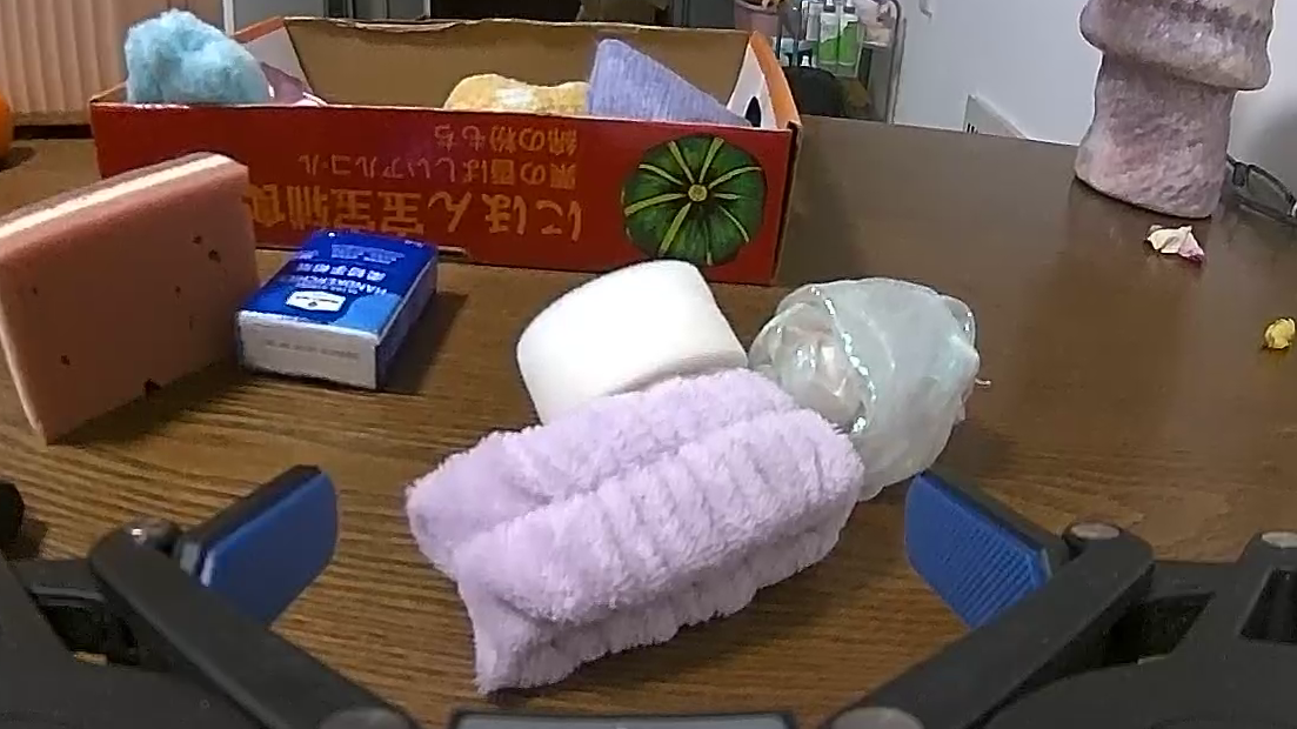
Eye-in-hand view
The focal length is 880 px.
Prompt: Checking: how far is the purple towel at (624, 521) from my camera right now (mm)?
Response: Maybe 179 millimetres.

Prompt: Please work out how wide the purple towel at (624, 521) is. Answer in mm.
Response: 56 millimetres wide.

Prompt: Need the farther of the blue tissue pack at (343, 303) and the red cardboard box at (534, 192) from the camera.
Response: Looks like the red cardboard box.

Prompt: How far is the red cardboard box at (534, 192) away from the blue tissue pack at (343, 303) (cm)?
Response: I get 10.2 centimetres.

